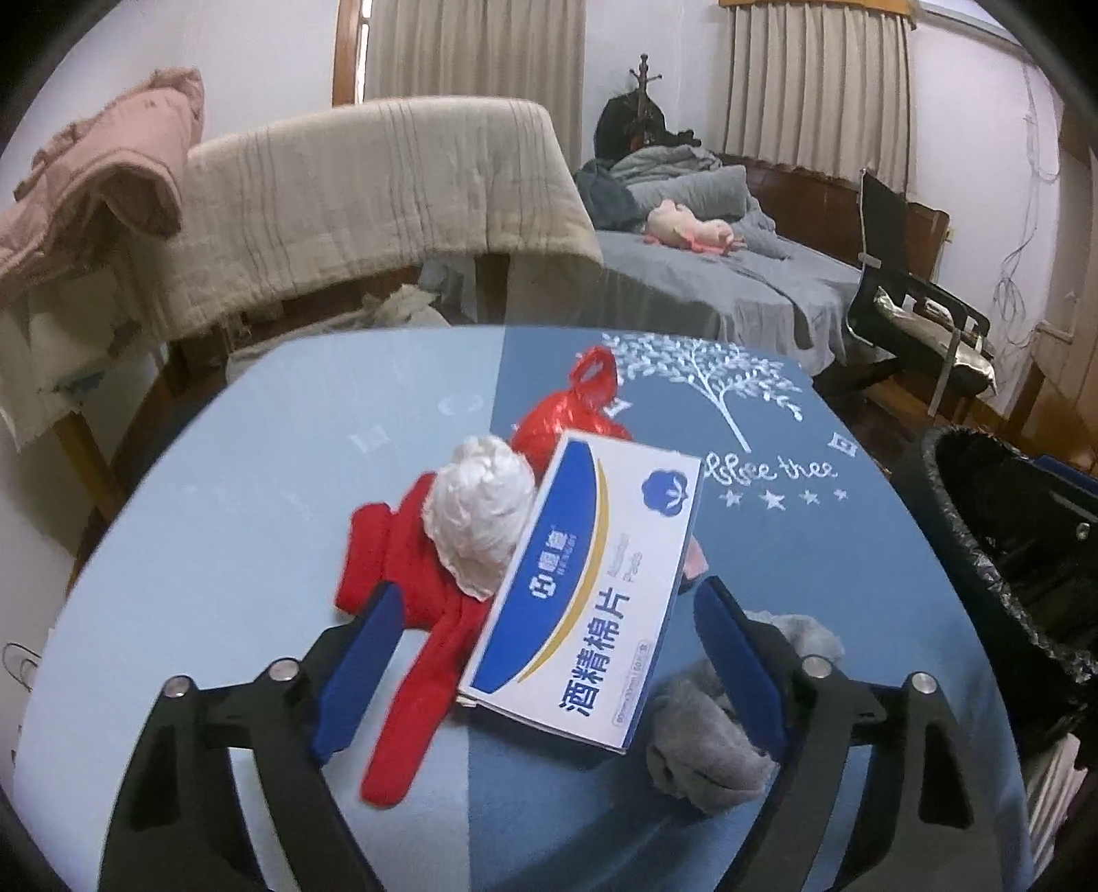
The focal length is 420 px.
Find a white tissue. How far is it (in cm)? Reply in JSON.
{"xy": [478, 506], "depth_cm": 14.1}
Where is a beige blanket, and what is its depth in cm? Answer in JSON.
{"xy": [299, 206], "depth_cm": 41.2}
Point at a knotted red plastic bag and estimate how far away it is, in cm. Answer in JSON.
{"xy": [577, 407], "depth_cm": 20.6}
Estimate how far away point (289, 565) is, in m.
0.175
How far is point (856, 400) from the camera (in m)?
1.405
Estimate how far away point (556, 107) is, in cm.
199.5
